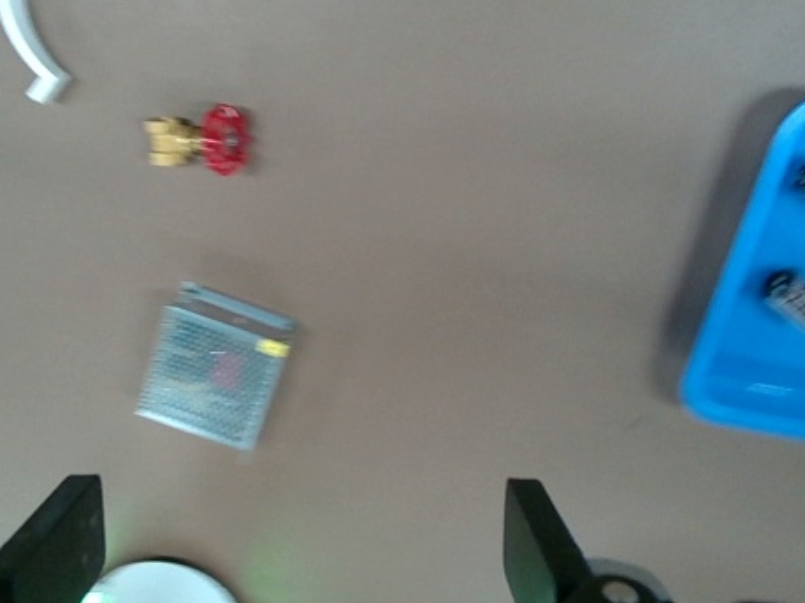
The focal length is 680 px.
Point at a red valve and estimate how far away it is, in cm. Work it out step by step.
Pixel: (225, 139)
Edges: (224, 104), (224, 174)
Size in the image = 174 - 104 = 70 px
Physical size ≈ 5.0 cm
Depth = focal length · physical size / size in the image = 680 · 5.0 / 70 = 48.6 cm
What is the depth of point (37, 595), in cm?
11.9
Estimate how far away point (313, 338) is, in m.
0.580
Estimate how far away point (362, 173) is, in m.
0.528
